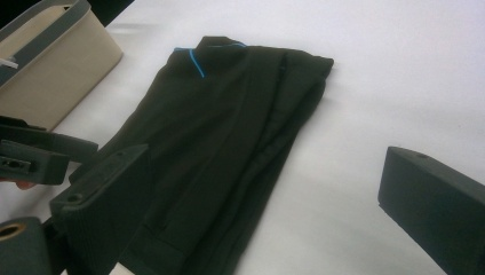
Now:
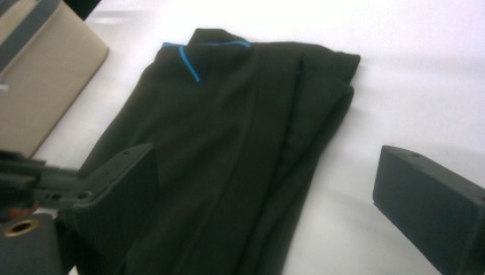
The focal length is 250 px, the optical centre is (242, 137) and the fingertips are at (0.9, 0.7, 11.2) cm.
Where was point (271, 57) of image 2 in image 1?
[262, 55]
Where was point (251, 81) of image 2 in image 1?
[244, 75]
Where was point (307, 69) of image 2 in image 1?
[289, 65]
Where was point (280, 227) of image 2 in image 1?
[260, 186]
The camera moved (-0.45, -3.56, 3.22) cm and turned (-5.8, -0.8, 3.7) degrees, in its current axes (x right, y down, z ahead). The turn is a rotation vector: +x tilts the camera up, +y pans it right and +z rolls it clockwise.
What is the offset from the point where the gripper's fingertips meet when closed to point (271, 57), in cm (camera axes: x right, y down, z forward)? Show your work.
In image 1: (262, 55)
Lens distortion: small
Corrected for the turn = (262, 55) rotated by (5.8, 0.8, -3.7) degrees = (260, 25)
Disparity in y = 25 - 57 = -32 px
Pixels from centre = 25 - 137 = -112 px
Depth = (focal length · move down - pixels from centre · move ahead) / disparity = (250 · (-3.56) - (-112) · 3.22) / (-32) = (-890 - (-360.64)) / (-32) = -529.36 / (-32) = 16.5 cm
Right of the camera = (x - centre x) · depth / focal length = (271 - 242) · 16.5 / 250 = 1.9 cm
Down from the camera = (y - centre y) · depth / focal length = (57 - 137) · 16.5 / 250 = -5.3 cm
Offset = (right, down, depth) - fingertips = (1.9, -5.3, 16.5) - (0.9, 0.7, 11.2) = (1.0, -6.0, 5.3) cm
Would the fingertips close on that exact spot? no
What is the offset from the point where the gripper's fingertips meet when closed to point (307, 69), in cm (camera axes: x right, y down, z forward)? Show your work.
In image 1: (289, 65)
Lens distortion: small
Corrected for the turn = (289, 65) rotated by (5.8, 0.8, -3.7) degrees = (289, 33)
Disparity in y = 33 - 69 = -36 px
Pixels from centre = 33 - 137 = -104 px
Depth = (focal length · move down - pixels from centre · move ahead) / disparity = (250 · (-3.56) - (-104) · 3.22) / (-36) = (-890 - (-334.88)) / (-36) = -555.12 / (-36) = 15.4 cm
Right of the camera = (x - centre x) · depth / focal length = (307 - 242) · 15.4 / 250 = 4.0 cm
Down from the camera = (y - centre y) · depth / focal length = (69 - 137) · 15.4 / 250 = -4.2 cm
Offset = (right, down, depth) - fingertips = (4.0, -4.2, 15.4) - (0.9, 0.7, 11.2) = (3.1, -4.9, 4.2) cm
Would the fingertips close on that exact spot? no
